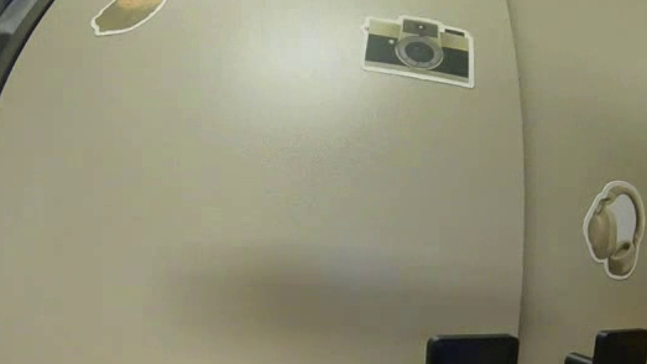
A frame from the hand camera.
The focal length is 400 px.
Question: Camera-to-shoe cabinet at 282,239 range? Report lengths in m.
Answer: 0.138

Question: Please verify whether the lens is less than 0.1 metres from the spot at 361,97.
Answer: Nope

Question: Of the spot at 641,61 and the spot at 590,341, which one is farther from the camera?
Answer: spot at 641,61

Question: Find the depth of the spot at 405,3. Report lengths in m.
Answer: 0.172

